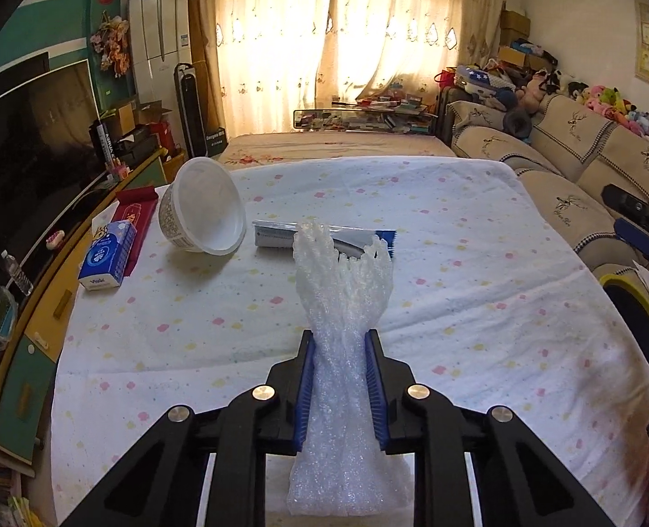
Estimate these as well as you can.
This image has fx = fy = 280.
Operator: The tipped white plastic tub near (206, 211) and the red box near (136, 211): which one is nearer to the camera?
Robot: The tipped white plastic tub is closest.
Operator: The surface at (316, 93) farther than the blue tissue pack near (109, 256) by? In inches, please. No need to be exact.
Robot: The surface at (316, 93) is 83 in farther back.
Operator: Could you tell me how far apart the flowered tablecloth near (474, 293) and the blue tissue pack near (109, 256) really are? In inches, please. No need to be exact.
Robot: Straight line: 14 in.
